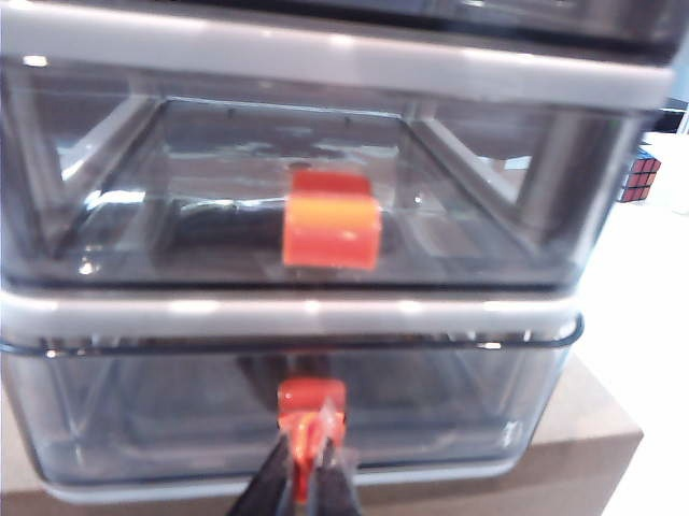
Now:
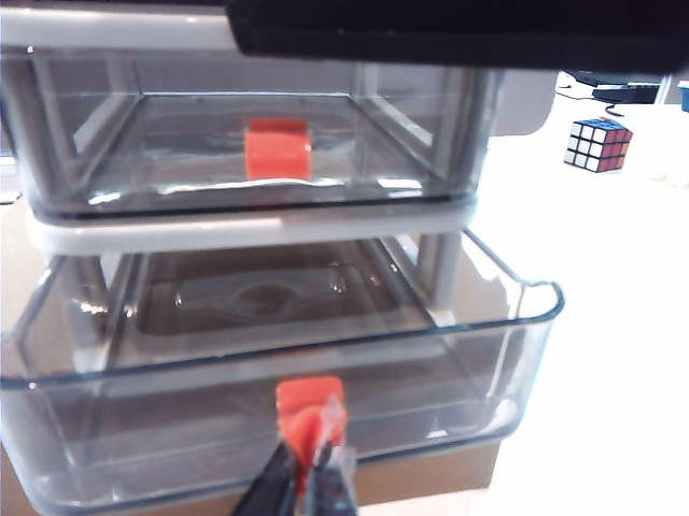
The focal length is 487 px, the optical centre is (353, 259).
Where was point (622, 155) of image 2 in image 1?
[648, 185]
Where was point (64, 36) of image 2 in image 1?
[94, 53]
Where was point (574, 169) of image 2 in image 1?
hidden
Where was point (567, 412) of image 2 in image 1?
[620, 492]
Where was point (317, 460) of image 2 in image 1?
on the gripper
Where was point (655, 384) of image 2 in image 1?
out of view
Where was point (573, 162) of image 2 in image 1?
hidden
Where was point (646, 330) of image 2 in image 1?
out of view
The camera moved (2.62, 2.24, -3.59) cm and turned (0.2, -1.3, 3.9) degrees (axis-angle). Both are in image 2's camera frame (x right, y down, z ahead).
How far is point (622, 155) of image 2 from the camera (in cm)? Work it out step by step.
Same point in image 1: (648, 185)
Lens distortion: small
With the camera's turn undone = (648, 185) rotated by (-0.2, 1.3, -3.9) degrees = (657, 165)
Parallax in x = 657 − 622 = 35 px
Pixels from centre = 657 − 353 = 304 px
Depth = (focal length × move right − pixels from centre × move ahead) / parallax = (487 × 2.62 − 304 × (-3.59)) / 35 = (1275.94 − (-1091.36)) / 35 = 2367.3 / 35 = 67.6 cm
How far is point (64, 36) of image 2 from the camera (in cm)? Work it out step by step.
Same point in image 1: (94, 53)
Lens distortion: small
With the camera's turn undone = (94, 53) rotated by (-0.2, 1.3, -3.9) degrees = (95, 75)
Parallax in y = 75 − 36 = 39 px
Pixels from centre = 75 − 259 = -184 px
Depth = (focal length × move down − pixels from centre × move ahead) / parallax = (487 × 2.24 − (-184) × (-3.59)) / 39 = (1090.88 − 660.56) / 39 = 430.32 / 39 = 11.0 cm
